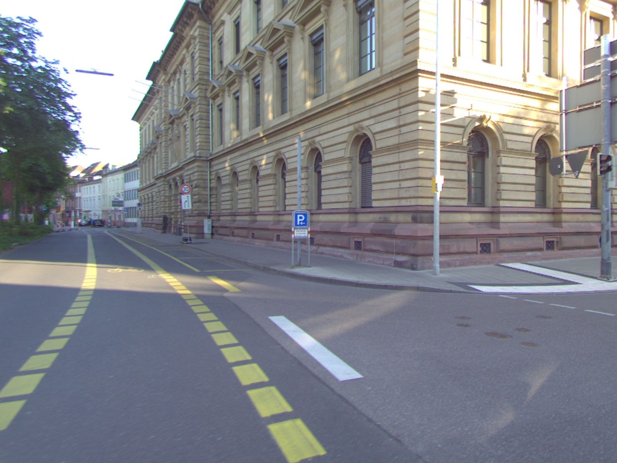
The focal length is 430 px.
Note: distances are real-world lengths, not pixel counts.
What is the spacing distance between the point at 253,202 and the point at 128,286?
14958mm

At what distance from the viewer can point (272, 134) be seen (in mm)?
21393

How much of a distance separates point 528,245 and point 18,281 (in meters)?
14.5

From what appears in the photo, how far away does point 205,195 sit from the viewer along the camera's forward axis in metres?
31.6

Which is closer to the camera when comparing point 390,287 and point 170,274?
point 390,287

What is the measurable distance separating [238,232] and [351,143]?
1217 centimetres

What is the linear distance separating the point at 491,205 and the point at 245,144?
49.8ft

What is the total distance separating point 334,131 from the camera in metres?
16.3

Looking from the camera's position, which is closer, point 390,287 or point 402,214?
point 390,287

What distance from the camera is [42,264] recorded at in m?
14.7

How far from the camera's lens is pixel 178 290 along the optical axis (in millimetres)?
9528

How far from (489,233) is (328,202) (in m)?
6.32

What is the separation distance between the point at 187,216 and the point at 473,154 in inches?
1003

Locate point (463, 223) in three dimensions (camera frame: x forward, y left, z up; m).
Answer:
(12.70, -4.76, 0.23)

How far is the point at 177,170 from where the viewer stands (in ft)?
125

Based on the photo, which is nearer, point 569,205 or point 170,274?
point 170,274

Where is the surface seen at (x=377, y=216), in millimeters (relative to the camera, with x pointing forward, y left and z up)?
(13898, -2292, 482)

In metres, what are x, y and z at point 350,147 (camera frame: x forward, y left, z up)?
(15.42, -1.56, 2.97)

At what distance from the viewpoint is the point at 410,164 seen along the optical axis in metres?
12.5

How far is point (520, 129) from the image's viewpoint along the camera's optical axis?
1360cm

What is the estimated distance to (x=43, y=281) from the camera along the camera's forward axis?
1085cm

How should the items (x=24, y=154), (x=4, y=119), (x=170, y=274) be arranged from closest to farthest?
(x=170, y=274)
(x=4, y=119)
(x=24, y=154)

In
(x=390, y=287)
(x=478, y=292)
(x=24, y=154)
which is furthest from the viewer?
(x=24, y=154)
